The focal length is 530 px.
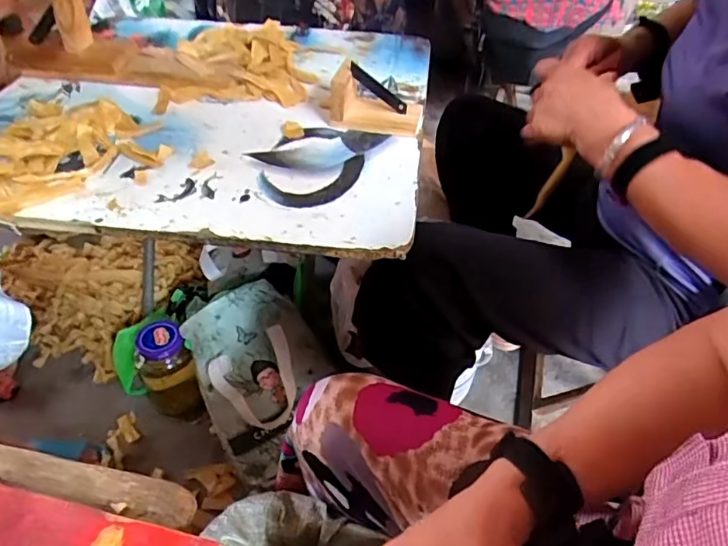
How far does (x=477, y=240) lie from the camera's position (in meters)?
0.625

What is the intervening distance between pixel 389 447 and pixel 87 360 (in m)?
0.801

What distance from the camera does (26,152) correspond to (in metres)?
0.638

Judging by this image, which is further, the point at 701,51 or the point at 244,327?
the point at 244,327

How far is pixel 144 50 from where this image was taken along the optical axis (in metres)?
0.870

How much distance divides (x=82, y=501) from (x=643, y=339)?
593 millimetres

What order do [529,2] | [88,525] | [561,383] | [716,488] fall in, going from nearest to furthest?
[716,488] < [88,525] < [561,383] < [529,2]

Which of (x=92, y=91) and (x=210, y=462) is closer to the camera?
(x=92, y=91)

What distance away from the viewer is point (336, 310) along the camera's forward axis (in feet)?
2.892

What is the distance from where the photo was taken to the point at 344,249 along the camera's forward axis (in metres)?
0.539

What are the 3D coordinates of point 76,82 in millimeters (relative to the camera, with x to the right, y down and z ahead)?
(-430, -285, 806)

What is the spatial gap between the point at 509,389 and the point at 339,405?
63.6 cm

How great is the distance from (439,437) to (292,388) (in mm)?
411

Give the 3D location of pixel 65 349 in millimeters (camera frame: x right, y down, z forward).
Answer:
(-579, 148, 1043)

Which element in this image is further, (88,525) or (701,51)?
(701,51)

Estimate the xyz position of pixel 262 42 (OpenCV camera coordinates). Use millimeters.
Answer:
(-159, -362, 842)

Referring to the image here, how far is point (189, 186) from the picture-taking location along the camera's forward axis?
0.611 metres

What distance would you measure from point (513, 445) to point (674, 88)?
1.533 ft

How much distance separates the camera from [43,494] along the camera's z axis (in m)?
0.414

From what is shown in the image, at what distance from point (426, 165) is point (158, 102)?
563 millimetres

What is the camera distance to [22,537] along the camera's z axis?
38.8 cm

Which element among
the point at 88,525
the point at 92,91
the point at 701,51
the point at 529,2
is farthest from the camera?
the point at 529,2

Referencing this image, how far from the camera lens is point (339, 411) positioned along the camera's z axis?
0.452 metres
